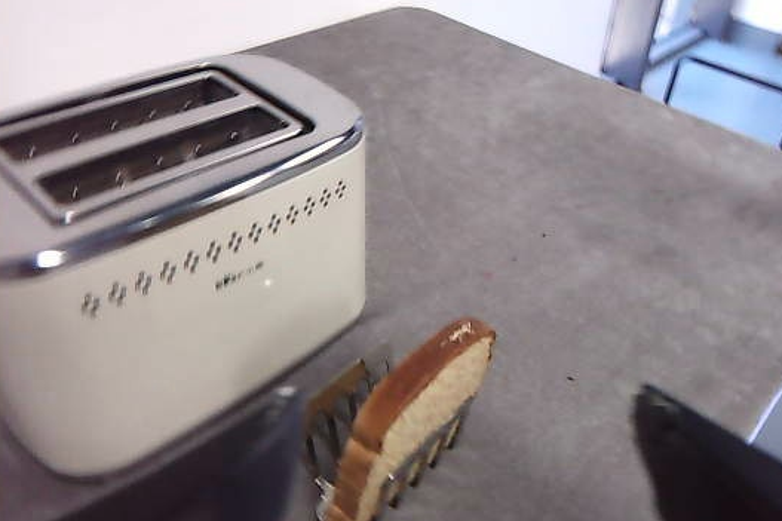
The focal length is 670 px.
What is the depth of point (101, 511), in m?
0.086
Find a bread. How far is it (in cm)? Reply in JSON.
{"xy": [422, 395], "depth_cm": 33.2}
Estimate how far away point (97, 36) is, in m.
0.767
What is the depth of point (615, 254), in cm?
65.2
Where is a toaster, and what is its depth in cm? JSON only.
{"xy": [178, 210], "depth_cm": 34.6}
